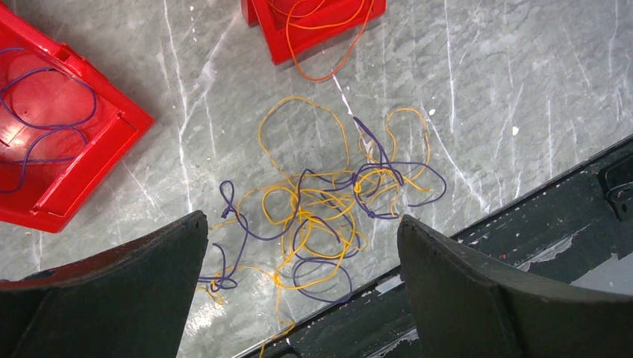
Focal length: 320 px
The depth of the small red bin at 49,98 is 278 mm.
Measured against the claw, the small red bin at 49,98 lies left.
